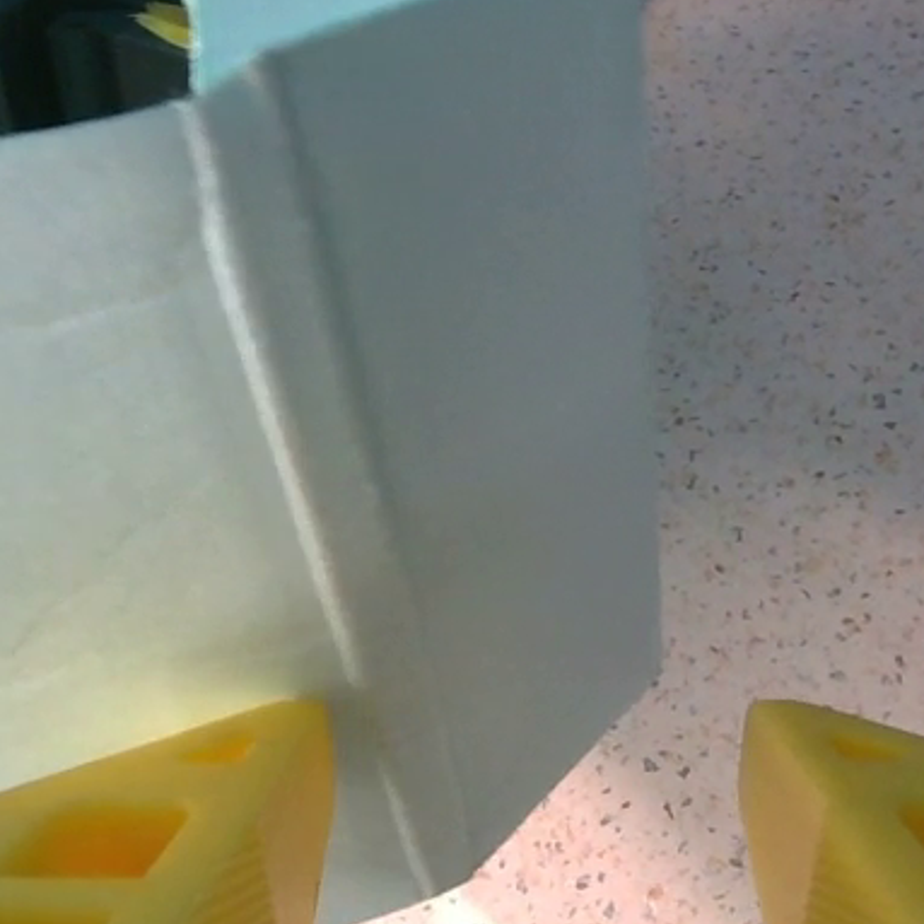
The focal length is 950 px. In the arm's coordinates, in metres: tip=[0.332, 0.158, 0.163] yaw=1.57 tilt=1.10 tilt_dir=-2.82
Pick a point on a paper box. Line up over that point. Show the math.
Paper box: at (165, 420)
Where the gripper would land: (908, 864)
Error right in the picture ≈ -0.006 m
Error up in the picture ≈ 0.018 m
Picture right, in the arm's axes = (cos(yaw), sin(yaw)) = (cos(1.57), sin(1.57)) = (0.001, 1.000)
Picture up, in the arm's axes = (-sin(yaw), cos(yaw)) = (-1.000, 0.001)
Move = error right * picture right + error up * picture up = -0.006 * (0.001, 1.000) + 0.018 * (-1.000, 0.001) = (-0.018, -0.006) m
Goal = tip + move = (0.332, 0.158) + (-0.018, -0.006) = (0.314, 0.152) m
Length of the move = sqrt((-0.018)^2 + (-0.006)^2) = 0.019 m
Lined up before the move (within 0.02 m)? 0.019 < 0.02, so yes
